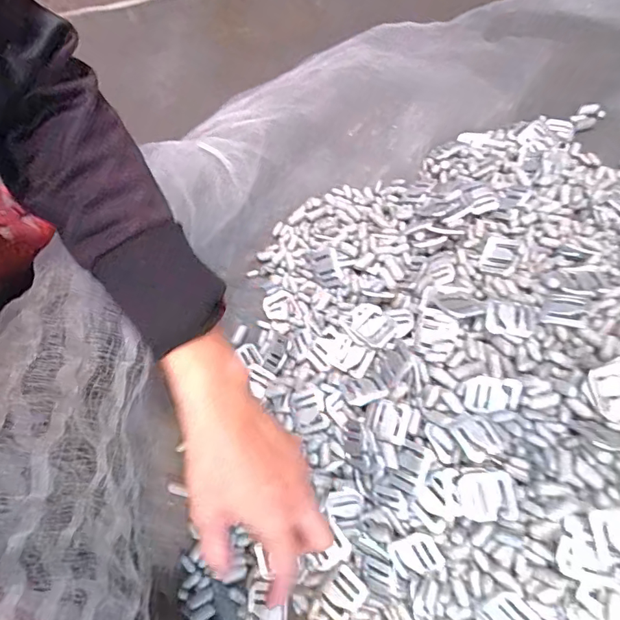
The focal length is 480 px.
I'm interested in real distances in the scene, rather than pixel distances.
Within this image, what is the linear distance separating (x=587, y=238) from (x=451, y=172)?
141mm

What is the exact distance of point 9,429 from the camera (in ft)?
0.923

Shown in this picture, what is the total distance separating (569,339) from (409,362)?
0.113 meters

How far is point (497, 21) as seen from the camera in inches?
22.61

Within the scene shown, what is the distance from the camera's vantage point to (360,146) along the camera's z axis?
0.508 meters

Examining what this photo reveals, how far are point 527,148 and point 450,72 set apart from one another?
0.127m

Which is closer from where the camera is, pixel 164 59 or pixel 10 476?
pixel 10 476

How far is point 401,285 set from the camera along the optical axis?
41.3 cm

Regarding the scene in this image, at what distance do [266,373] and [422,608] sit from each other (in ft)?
0.711

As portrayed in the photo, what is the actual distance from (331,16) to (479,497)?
0.616m

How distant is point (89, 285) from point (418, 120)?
1.213 feet

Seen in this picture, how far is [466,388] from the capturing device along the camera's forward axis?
1.136ft

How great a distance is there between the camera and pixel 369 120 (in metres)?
0.504

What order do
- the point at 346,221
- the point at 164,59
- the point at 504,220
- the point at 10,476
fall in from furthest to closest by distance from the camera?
the point at 164,59 > the point at 346,221 > the point at 504,220 > the point at 10,476

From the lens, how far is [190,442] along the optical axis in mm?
289

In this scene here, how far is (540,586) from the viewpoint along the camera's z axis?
31.5 centimetres

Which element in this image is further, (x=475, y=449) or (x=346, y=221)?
(x=346, y=221)

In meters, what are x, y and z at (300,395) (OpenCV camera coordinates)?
(-0.008, 0.073, 0.409)

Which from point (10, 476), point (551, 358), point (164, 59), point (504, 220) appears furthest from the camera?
point (164, 59)

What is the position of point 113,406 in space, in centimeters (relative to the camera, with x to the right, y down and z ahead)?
(-13.1, 6.5, 32.0)

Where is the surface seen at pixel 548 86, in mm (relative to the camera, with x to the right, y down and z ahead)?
(261, -245, 526)

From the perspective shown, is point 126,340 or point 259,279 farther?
point 259,279

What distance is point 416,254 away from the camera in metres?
0.424
